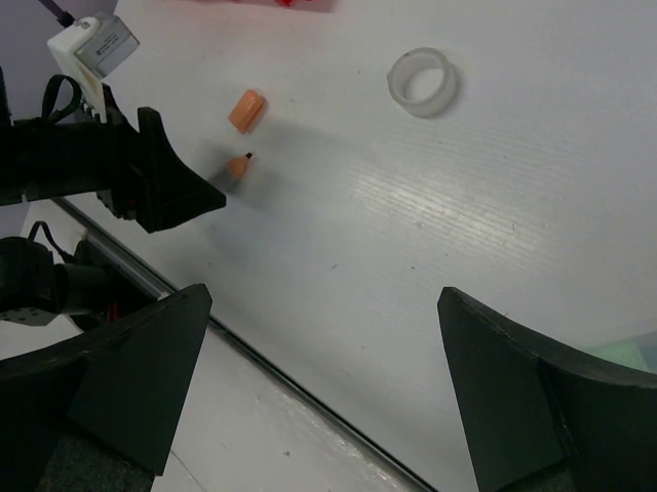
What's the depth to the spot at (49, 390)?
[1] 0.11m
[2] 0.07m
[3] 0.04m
[2] 0.07m

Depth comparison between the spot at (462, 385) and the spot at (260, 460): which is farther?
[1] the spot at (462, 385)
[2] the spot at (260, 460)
[2] the spot at (260, 460)

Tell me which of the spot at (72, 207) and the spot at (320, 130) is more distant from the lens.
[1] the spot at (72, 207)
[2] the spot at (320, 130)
[1] the spot at (72, 207)

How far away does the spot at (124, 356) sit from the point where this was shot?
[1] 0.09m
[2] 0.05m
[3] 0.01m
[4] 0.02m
[1] 0.09m

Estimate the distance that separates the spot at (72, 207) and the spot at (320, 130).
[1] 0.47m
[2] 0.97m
[1] 0.47m

